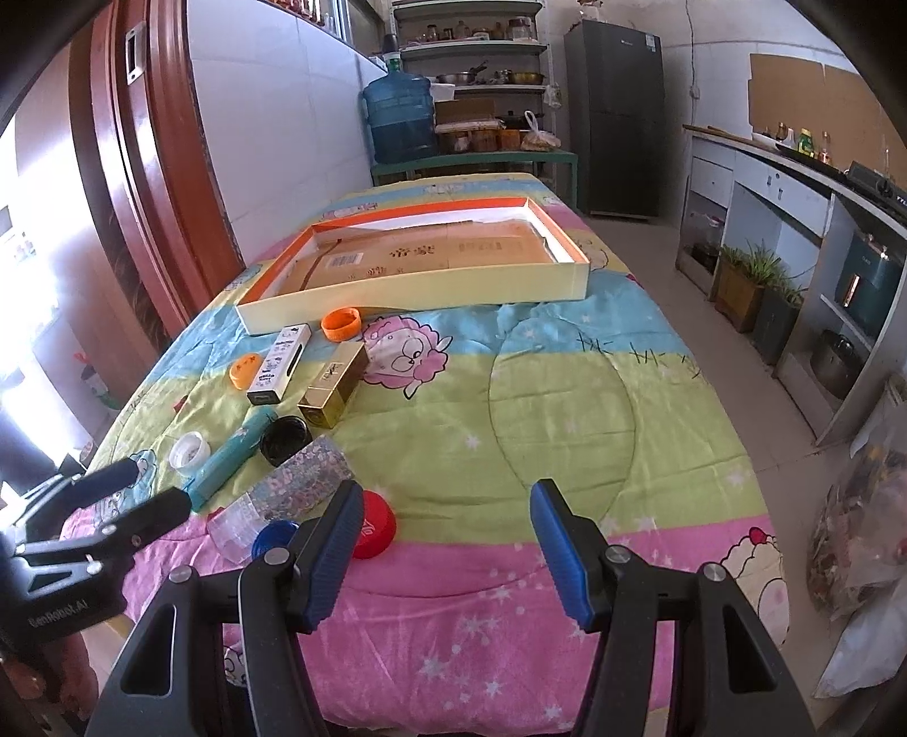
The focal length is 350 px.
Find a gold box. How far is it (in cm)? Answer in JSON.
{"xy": [326, 397], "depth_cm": 18.4}
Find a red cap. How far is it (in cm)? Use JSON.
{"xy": [379, 525], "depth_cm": 13.3}
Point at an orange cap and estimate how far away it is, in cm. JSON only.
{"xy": [341, 323], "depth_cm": 26.3}
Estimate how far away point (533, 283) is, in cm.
25.2
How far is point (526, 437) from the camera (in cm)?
17.2
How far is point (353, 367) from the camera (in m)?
0.21
